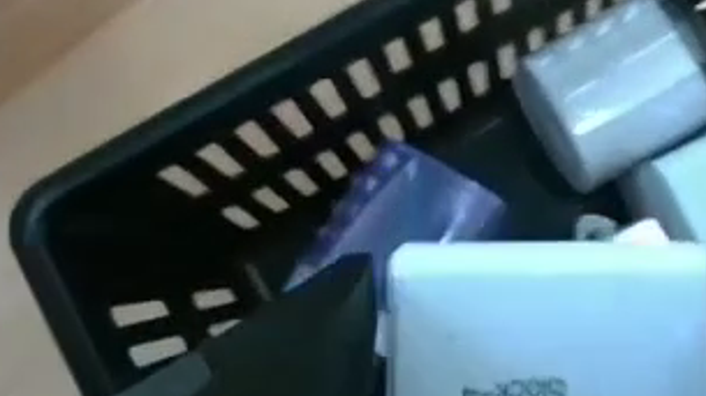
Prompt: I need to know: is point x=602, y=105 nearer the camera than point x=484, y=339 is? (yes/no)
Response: No

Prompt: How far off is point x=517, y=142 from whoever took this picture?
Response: Roughly 15.7 centimeters

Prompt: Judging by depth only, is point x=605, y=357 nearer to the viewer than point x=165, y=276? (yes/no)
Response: Yes

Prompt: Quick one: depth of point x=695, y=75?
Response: Roughly 12.4 centimeters

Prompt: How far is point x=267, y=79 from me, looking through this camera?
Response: Roughly 11.5 centimeters

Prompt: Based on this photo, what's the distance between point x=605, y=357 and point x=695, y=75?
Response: Roughly 6.4 centimeters

